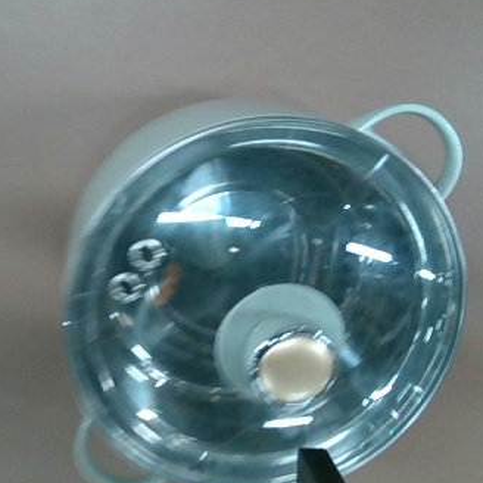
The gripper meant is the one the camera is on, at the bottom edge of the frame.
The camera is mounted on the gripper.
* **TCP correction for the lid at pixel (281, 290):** Right by 2.7 inches, then up by 1.1 inches.
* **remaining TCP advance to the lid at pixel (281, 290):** 5.1 inches.
